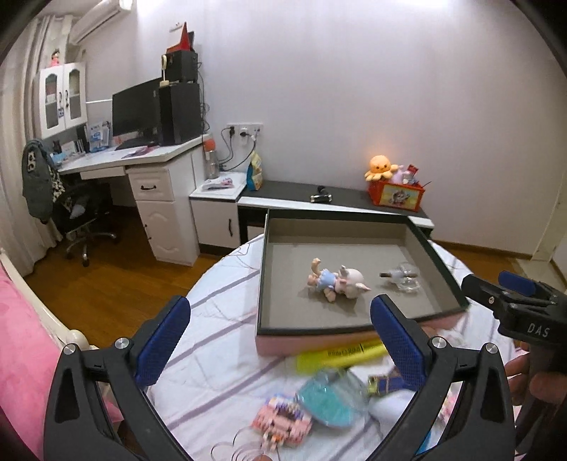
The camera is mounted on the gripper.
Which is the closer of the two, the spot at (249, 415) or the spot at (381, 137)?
I'd say the spot at (249, 415).
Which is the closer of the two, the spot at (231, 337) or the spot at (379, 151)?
I'd say the spot at (231, 337).
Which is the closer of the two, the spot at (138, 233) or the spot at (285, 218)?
I'd say the spot at (285, 218).
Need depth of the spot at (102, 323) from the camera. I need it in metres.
It's about 0.865m away.
